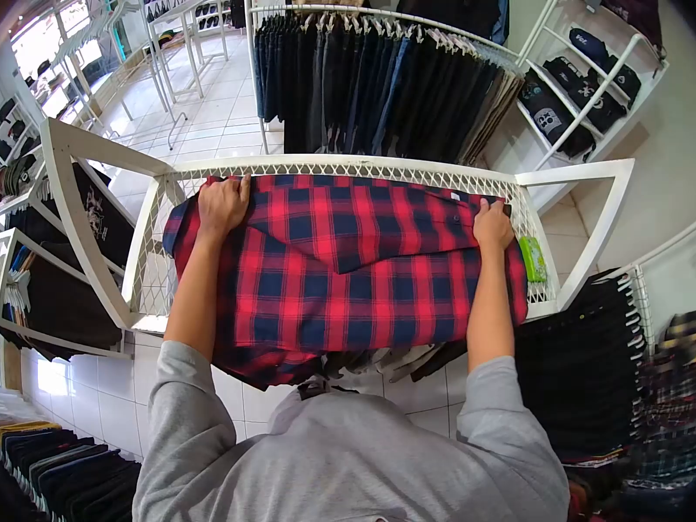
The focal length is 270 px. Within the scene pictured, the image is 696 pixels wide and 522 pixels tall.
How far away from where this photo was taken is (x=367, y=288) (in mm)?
456

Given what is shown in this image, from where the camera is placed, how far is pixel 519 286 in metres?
0.49

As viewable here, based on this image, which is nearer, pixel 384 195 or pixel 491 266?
pixel 491 266

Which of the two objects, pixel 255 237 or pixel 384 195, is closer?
pixel 255 237

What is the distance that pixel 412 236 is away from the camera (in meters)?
0.47

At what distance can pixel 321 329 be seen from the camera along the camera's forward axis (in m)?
0.42

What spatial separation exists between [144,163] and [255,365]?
0.50 metres

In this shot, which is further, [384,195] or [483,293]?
[384,195]

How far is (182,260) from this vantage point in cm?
41.5

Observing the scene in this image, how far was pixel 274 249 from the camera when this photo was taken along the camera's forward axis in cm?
46.0

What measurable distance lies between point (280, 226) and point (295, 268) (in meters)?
0.08

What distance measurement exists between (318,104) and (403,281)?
1.22 meters

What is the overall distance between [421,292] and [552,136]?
1.35 m

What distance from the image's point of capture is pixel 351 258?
0.46 metres

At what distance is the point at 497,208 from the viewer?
0.50 metres

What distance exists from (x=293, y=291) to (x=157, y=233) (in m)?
0.33

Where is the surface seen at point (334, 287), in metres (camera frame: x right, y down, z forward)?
(-0.022, 0.043, 0.446)

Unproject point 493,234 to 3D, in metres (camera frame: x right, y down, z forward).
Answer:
(0.284, -0.051, 0.469)

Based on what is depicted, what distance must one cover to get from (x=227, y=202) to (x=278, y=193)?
0.10 meters

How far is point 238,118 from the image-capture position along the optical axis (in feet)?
6.94

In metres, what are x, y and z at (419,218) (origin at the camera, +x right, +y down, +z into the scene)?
(0.137, -0.082, 0.502)
